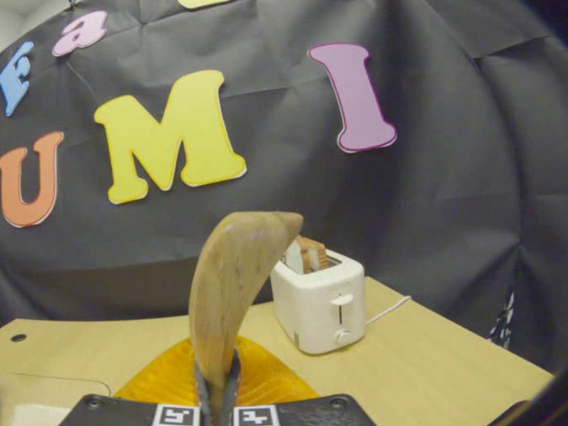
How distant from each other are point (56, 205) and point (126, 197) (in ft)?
0.80

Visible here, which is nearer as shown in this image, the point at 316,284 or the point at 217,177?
the point at 316,284

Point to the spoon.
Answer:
(229, 288)

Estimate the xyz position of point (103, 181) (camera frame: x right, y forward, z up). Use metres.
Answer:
(-0.440, 0.576, 0.101)

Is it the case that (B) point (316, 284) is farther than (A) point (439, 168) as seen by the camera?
No

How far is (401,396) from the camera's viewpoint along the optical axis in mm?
274

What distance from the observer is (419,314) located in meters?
0.49

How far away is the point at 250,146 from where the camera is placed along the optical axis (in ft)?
1.91

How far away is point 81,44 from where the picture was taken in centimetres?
56.2

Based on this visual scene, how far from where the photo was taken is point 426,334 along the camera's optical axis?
41.6 cm

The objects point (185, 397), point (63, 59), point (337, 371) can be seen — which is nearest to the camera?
point (185, 397)

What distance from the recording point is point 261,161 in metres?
0.58

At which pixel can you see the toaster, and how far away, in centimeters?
(319, 300), 38.8 centimeters

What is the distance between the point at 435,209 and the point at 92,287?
3.064ft

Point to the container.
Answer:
(33, 409)

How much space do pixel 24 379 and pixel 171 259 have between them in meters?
0.48

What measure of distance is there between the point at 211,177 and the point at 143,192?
169 mm

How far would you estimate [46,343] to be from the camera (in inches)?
16.44

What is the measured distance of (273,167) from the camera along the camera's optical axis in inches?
23.05

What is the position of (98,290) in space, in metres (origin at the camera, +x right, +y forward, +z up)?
(-0.486, 0.587, -0.235)
